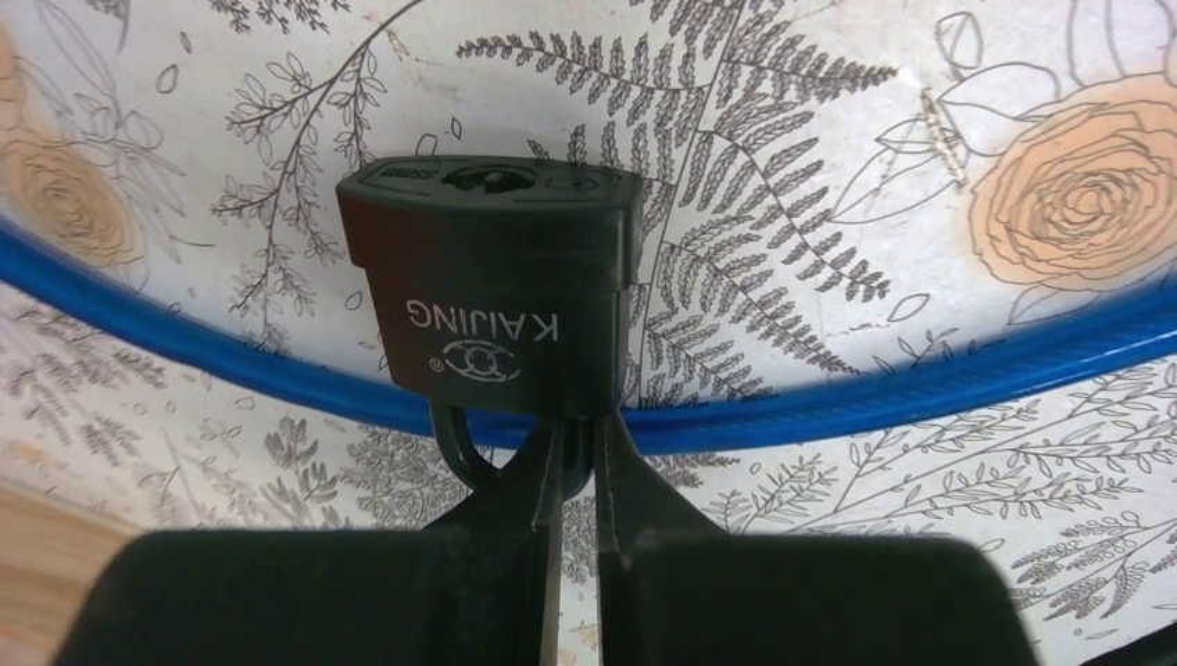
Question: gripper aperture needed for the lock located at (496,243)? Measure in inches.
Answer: About 2.0 inches, judging by the image.

